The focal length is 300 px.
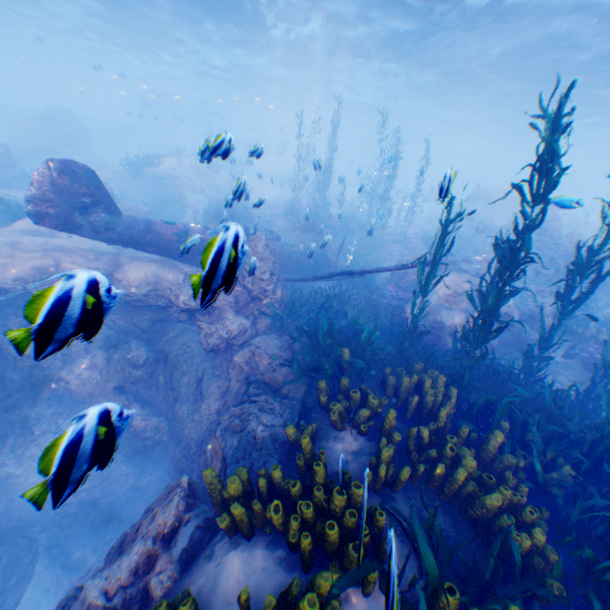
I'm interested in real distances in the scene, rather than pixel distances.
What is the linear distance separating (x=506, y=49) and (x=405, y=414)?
24187 mm

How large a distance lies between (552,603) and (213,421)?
7.04m

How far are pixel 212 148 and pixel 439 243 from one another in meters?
4.65

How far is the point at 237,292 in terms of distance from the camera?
9461 millimetres

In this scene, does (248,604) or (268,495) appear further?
(268,495)

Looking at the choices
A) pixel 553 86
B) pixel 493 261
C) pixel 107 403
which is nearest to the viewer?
pixel 107 403

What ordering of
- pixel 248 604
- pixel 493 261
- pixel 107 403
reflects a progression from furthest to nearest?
pixel 493 261, pixel 248 604, pixel 107 403

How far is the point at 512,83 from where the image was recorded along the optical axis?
77.7 feet

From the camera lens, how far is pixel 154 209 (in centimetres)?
1998

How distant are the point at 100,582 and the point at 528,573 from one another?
4.80 meters

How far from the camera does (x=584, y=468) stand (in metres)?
4.55

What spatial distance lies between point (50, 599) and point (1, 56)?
7385cm

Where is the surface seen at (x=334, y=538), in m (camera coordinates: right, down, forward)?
(0.28, 2.27, 2.97)

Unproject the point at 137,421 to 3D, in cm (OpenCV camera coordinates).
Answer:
(-536, 374, 977)

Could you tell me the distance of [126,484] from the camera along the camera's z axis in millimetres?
11547

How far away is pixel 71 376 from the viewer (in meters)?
9.74

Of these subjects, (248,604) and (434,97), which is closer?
(248,604)

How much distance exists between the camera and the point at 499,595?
10.2 feet

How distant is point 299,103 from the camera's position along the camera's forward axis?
45.1 meters

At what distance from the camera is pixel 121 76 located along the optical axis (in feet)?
89.2

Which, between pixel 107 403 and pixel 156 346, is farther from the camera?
pixel 156 346

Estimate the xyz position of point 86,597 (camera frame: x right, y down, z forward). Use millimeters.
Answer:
(-2458, 3283, 3428)

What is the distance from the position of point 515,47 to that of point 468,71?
5316 mm
